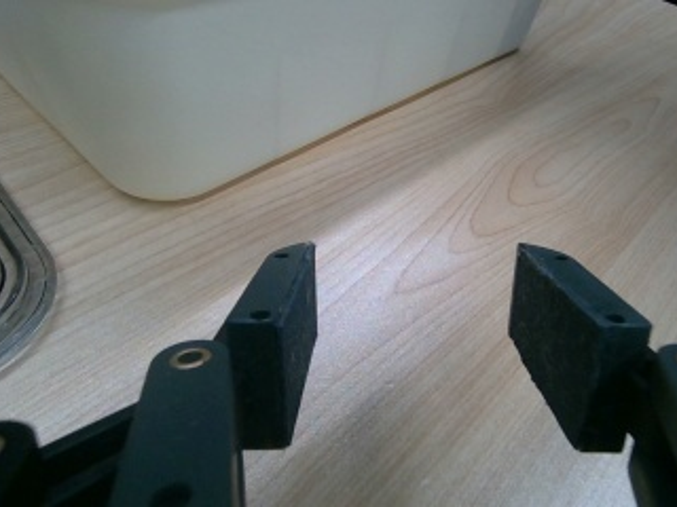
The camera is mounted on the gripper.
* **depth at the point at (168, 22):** 5 in
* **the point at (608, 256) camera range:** 7 in
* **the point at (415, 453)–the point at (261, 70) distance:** 5 in
